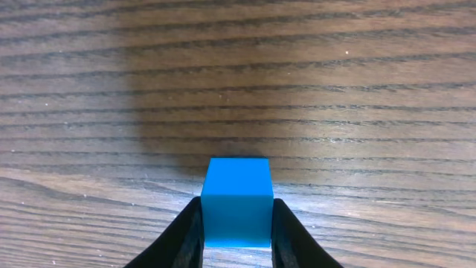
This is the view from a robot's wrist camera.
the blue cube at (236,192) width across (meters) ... 0.025
